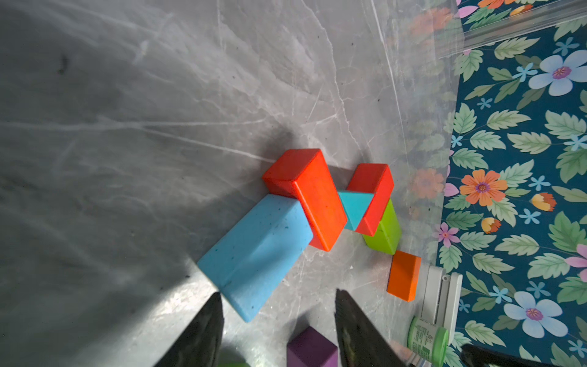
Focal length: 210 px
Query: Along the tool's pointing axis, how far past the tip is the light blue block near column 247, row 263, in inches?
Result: ~0.3 inches
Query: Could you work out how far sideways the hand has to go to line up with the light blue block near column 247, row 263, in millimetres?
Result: Left 18 millimetres
